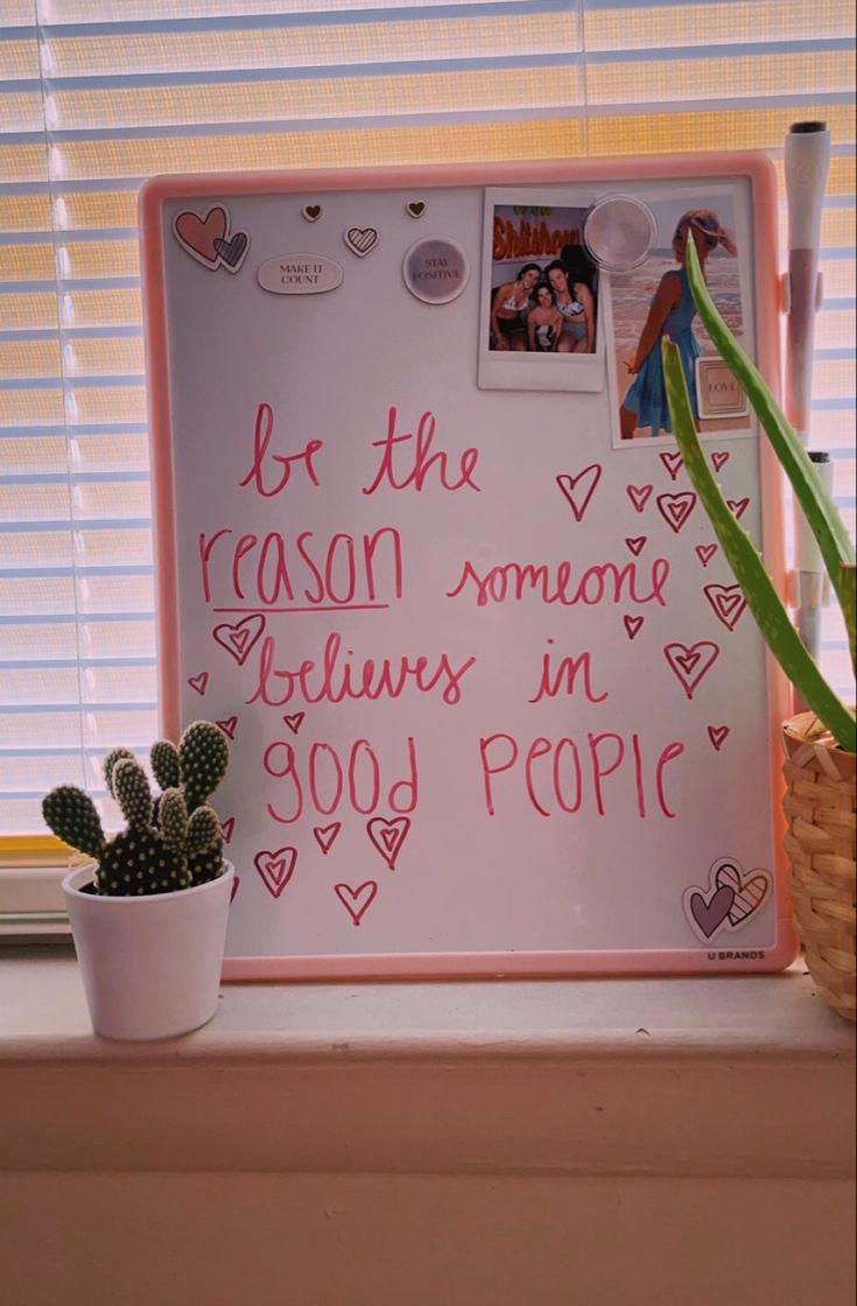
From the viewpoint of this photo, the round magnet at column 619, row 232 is 779 mm away.
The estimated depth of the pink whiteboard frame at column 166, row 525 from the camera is 797 mm.
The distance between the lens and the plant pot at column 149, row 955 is 726 mm.
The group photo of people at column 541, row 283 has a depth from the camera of 781 mm.
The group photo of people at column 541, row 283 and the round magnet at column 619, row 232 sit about 40 mm from each other.
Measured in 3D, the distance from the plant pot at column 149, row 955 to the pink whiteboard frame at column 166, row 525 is 193 mm.
